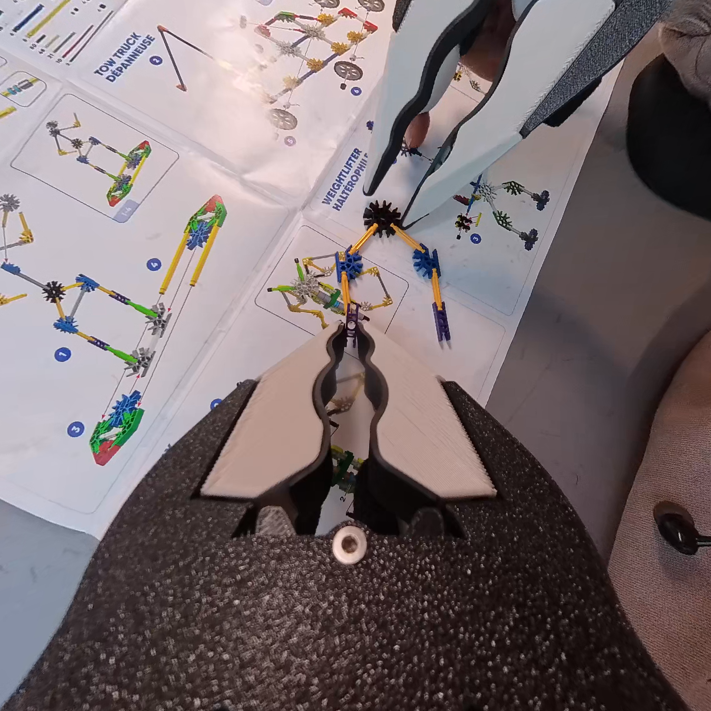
**Question:** Say the depth of the black button at (673, 527). Tell me briefly.
**Answer:** Depth: 5.0 in.

**Question:** Say the depth of the blue snowflake connector at (348, 265). Tell me briefly.
**Answer:** Depth: 6.7 in.

**Question:** Say the depth of the grey table at (577, 307). Tell me briefly.
**Answer:** Depth: 7.3 in.

